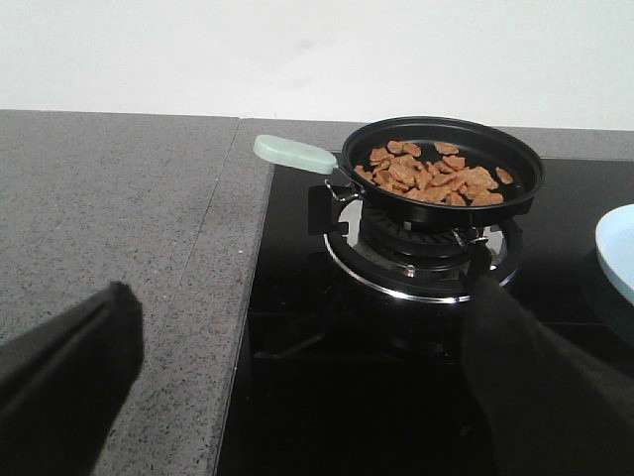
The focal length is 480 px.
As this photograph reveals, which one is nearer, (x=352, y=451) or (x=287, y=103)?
(x=352, y=451)

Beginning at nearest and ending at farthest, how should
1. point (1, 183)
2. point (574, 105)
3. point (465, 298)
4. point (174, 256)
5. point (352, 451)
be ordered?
point (352, 451) < point (465, 298) < point (174, 256) < point (1, 183) < point (574, 105)

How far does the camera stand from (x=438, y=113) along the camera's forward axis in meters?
0.68

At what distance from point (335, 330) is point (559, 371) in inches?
11.51

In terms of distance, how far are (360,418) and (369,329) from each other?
7.3 centimetres

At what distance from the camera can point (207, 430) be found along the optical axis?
299 mm

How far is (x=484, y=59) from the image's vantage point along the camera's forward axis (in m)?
0.63

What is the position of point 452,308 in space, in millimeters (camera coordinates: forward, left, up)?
(380, -105, -72)

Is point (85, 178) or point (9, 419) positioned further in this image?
point (85, 178)

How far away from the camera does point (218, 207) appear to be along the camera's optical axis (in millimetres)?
499

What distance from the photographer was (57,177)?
0.54m

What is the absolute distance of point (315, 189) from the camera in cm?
40.5

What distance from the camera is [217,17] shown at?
605 millimetres

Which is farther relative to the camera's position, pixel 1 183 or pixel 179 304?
pixel 1 183

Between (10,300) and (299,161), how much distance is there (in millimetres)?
254

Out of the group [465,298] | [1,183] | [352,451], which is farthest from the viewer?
[1,183]

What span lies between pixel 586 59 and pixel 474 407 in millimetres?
512

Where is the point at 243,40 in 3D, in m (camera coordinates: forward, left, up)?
(0.621, 0.095, 0.224)

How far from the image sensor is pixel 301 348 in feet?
1.14

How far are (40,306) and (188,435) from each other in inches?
6.76

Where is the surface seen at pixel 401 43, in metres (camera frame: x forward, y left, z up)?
(0.620, -0.107, 0.219)

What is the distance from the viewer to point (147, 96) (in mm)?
668

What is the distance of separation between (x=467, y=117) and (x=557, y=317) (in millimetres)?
368
